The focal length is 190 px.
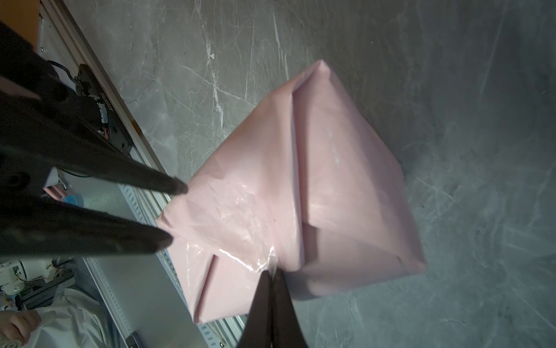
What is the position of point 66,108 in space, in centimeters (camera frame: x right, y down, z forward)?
(-10.3, -2.8, 9.7)

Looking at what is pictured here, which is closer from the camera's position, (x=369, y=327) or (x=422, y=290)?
(x=422, y=290)

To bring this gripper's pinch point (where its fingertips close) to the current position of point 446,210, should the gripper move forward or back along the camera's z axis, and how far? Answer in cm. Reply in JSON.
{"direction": "forward", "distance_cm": 7.0}

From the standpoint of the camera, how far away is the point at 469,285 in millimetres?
167

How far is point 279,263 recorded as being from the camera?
88 millimetres

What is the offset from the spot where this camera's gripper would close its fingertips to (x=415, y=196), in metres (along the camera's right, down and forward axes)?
(0.128, -0.027, 0.079)

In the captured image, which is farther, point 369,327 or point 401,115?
point 369,327

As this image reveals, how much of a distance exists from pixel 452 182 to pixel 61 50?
732 millimetres

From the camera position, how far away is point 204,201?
11.0 centimetres

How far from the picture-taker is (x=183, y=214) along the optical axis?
117 millimetres

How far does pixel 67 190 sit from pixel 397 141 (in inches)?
33.41

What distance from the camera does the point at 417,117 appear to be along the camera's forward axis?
0.162m

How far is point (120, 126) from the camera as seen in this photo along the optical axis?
0.377 meters

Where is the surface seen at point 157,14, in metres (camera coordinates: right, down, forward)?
(-0.165, -0.207, 0.280)

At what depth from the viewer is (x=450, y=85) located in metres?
0.149

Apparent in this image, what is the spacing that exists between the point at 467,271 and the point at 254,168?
0.207 m

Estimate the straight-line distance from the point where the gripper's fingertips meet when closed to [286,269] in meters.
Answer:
0.014

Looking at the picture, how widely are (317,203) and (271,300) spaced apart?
3.8 cm

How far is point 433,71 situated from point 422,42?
23 millimetres

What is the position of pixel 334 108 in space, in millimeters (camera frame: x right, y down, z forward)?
(23, -21, 72)

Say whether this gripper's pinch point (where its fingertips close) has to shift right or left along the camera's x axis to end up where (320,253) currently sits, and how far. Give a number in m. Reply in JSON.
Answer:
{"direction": "right", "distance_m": 0.021}

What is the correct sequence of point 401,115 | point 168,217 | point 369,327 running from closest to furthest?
point 168,217 < point 401,115 < point 369,327

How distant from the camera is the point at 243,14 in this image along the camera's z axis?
218mm

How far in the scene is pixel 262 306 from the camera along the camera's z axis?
70 millimetres

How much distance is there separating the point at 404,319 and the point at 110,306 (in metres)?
0.787

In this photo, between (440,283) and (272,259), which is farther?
(440,283)

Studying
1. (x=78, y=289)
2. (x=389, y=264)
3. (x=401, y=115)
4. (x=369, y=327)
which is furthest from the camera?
(x=78, y=289)
